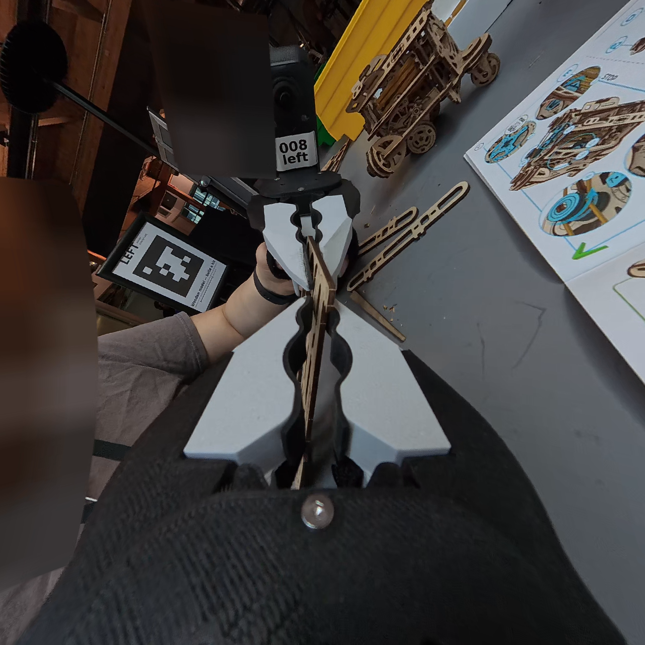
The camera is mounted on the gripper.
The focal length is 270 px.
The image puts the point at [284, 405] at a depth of 7.6 cm.
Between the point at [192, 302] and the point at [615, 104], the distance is 91.5 cm.
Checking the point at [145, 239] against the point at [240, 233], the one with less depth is the point at [145, 239].
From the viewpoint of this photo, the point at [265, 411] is 7.4 cm away.
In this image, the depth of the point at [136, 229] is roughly 80.8 cm.
